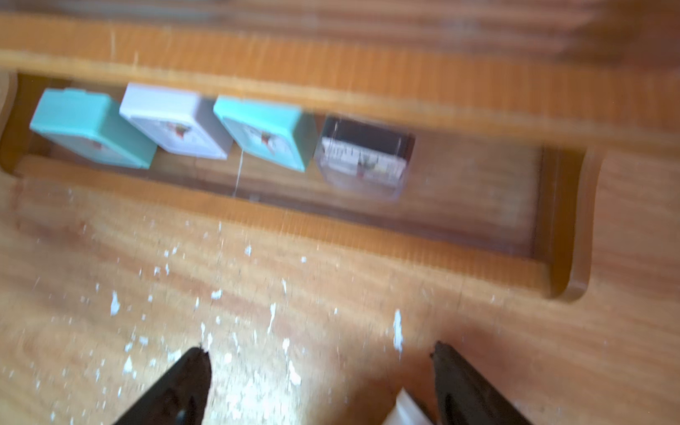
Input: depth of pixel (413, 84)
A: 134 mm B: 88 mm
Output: B
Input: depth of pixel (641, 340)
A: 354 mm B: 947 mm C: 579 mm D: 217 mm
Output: D
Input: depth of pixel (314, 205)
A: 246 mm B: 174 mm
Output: A
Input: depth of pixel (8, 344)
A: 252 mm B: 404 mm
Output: A
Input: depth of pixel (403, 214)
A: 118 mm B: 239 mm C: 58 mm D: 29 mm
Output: B
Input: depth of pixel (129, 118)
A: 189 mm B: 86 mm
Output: A
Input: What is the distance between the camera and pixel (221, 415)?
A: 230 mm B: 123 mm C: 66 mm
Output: A
